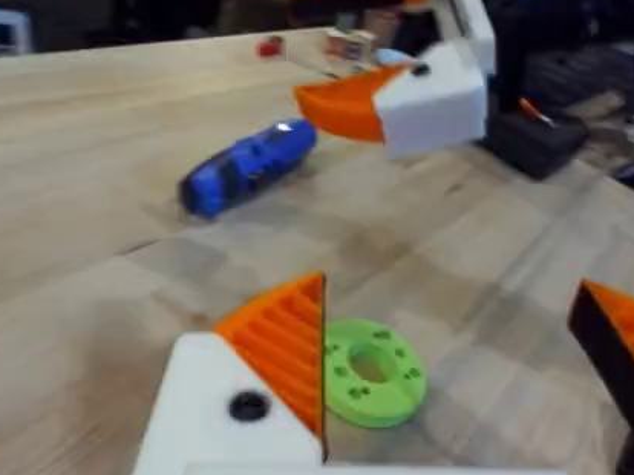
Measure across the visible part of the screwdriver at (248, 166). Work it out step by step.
True size ≈ 4.8 cm
Endpoints: (234, 144), (262, 188)
Size in the image = √((262 - 234)² + (188 - 144)²) = 52 px
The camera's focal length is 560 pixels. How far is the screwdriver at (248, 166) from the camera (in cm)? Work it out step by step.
Depth = focal length × true size / size in the image = 560 × 4.8 / 52 = 51.7 cm
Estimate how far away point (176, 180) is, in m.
0.528
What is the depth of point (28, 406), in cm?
32.3
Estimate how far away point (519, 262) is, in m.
0.610
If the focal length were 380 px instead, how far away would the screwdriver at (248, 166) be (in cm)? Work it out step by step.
Depth = focal length × true size / size in the image = 380 × 4.8 / 52 = 35.1 cm
